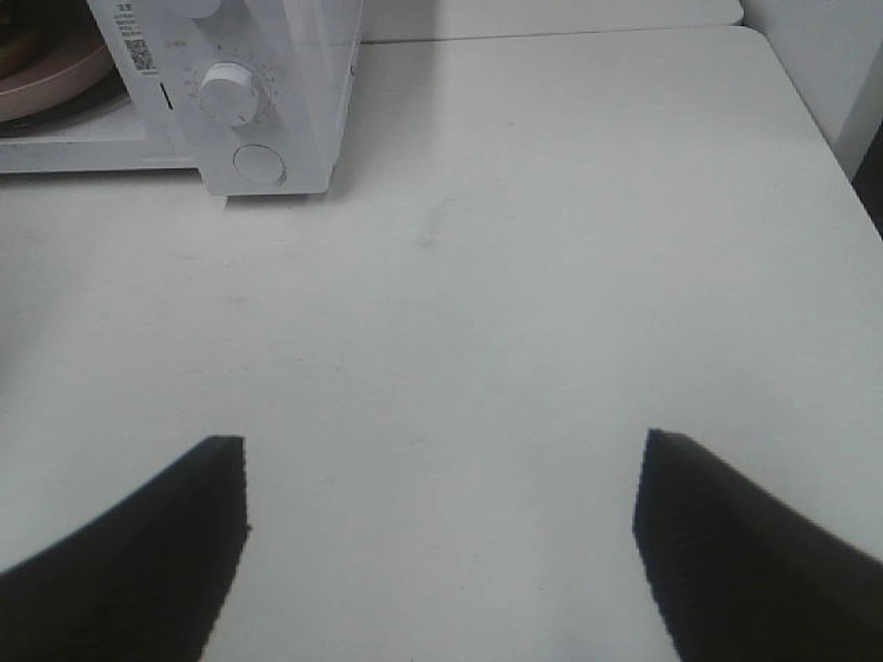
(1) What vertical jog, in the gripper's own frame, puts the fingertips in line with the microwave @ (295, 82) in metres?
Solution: Up: 0.047 meters
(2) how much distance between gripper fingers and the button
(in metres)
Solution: ~0.425 meters
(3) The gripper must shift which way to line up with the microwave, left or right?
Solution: Left
